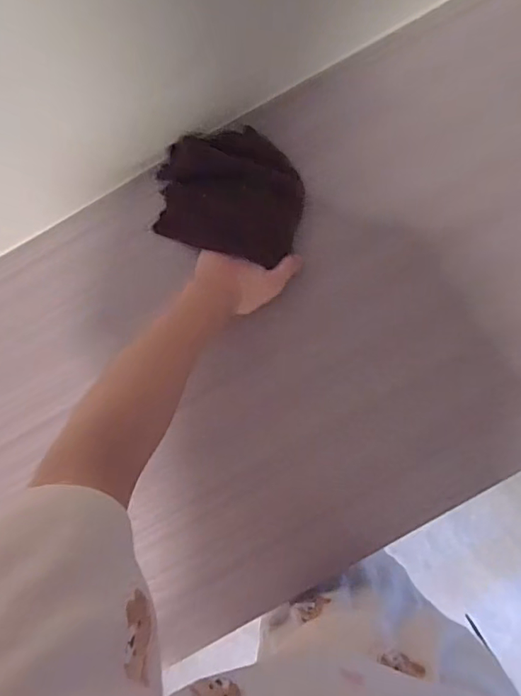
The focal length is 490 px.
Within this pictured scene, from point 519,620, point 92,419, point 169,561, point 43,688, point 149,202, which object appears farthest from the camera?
point 519,620

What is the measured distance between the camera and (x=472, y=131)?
0.528 m

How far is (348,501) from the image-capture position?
1.591ft

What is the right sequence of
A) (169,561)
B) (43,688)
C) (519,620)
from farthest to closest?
(519,620)
(169,561)
(43,688)

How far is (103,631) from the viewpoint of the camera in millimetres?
204

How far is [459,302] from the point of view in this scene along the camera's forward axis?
51.0 centimetres

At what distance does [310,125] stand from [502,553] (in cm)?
110.4

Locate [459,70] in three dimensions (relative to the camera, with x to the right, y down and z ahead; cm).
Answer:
(21.7, -30.2, 53.6)

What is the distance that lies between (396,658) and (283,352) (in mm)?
275

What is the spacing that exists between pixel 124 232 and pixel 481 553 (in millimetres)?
1103

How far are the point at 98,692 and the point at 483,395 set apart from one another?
41.3 centimetres

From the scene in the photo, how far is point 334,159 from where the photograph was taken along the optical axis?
1.684ft

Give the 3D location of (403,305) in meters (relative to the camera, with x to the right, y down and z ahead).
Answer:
(0.148, -0.044, 0.510)

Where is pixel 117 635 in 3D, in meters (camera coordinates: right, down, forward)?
(-0.061, 0.122, 0.210)

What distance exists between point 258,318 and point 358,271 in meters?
0.117

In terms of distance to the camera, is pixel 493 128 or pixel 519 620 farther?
pixel 519 620

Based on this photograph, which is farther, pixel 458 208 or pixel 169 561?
pixel 458 208

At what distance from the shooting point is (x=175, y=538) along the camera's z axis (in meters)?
0.468

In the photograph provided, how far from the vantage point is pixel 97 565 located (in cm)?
22.8

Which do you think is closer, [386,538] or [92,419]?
[92,419]

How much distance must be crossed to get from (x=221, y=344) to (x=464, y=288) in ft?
0.853

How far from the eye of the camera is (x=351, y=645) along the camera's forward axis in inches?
14.59

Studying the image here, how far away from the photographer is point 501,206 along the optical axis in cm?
51.9
